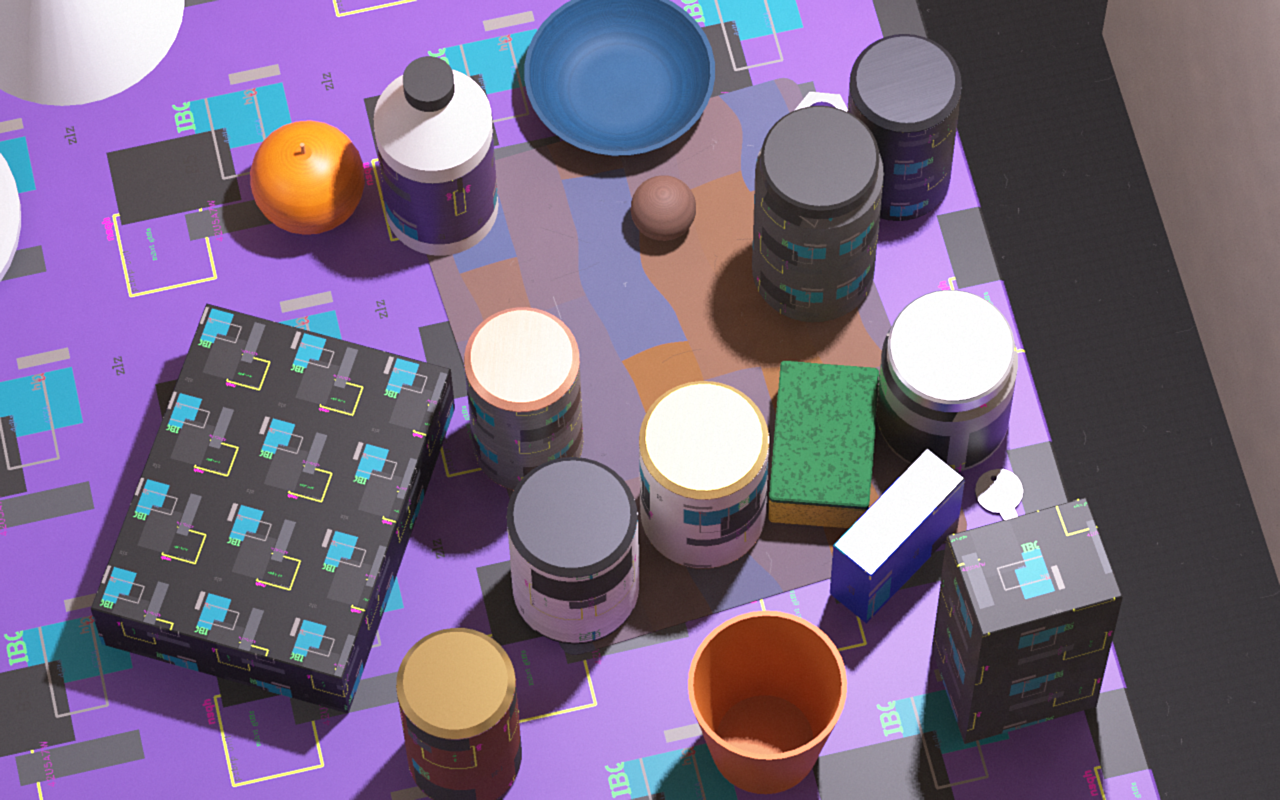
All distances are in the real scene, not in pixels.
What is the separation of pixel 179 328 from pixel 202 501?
0.15m

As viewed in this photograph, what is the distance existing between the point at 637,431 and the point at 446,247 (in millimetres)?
166

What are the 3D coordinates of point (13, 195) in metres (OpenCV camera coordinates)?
(-0.382, -0.125, 2.705)

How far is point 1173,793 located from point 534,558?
1041 mm

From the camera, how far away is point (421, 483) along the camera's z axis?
261.3 centimetres

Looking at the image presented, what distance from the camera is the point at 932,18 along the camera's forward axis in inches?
145.34

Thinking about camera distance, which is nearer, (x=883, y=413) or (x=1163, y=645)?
(x=883, y=413)

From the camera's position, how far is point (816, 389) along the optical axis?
2621mm

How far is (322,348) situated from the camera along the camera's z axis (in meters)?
2.61

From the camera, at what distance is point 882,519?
2.54 metres

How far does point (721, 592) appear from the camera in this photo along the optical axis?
2606mm

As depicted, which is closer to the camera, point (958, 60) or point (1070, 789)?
point (1070, 789)

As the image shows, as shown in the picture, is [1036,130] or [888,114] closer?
[888,114]

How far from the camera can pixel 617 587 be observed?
2536 millimetres

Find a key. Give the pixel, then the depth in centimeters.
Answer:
(999,493), 262.9 centimeters

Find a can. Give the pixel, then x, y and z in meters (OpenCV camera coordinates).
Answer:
[703,474], at (0.036, 0.042, 2.518)

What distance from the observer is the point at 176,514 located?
101.16 inches

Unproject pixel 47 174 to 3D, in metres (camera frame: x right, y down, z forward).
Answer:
(-0.364, -0.139, 2.728)

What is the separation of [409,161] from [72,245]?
0.24m
